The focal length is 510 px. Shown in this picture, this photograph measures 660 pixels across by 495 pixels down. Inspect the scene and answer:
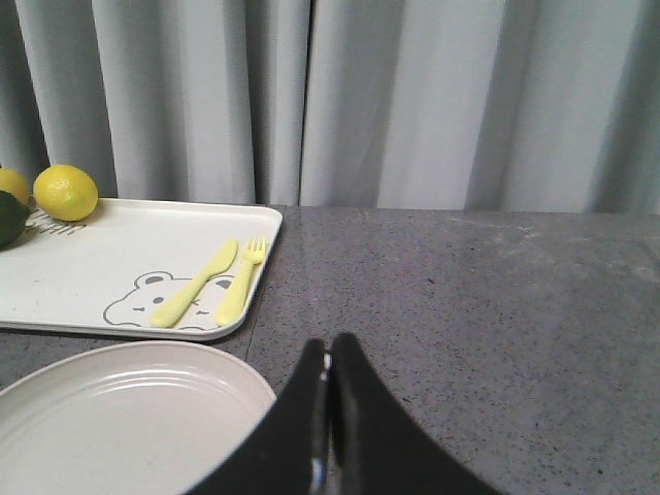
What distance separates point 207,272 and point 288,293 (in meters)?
0.086

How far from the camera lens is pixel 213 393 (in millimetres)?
362

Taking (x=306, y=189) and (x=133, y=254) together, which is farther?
(x=306, y=189)

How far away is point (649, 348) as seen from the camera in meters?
0.432

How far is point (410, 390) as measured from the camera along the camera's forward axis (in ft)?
1.247

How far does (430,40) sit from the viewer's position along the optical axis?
2.039 feet

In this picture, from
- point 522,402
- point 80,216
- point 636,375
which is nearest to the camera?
point 522,402

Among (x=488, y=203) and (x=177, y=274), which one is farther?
(x=488, y=203)

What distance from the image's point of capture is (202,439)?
0.331 m

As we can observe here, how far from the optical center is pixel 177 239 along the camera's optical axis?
0.584 metres

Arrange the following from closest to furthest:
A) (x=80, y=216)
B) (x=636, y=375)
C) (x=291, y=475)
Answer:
(x=291, y=475) → (x=636, y=375) → (x=80, y=216)

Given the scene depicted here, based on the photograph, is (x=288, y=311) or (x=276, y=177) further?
(x=276, y=177)

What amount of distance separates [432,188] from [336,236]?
17.7 centimetres

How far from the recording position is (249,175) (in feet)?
2.268

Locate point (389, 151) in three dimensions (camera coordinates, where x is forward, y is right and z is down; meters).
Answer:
(0.700, 0.086, -0.116)

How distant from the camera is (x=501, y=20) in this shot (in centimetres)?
59.5

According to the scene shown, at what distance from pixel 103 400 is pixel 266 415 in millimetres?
326

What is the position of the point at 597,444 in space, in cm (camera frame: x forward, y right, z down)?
(33.8, 17.9, 13.8)

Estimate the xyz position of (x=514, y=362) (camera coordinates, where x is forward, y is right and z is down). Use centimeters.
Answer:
(41.0, 15.0, 10.2)

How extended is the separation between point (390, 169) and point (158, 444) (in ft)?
1.601

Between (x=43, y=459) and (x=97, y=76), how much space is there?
1.678 ft

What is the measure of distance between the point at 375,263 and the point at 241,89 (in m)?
0.281

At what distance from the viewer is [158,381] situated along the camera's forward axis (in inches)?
14.62
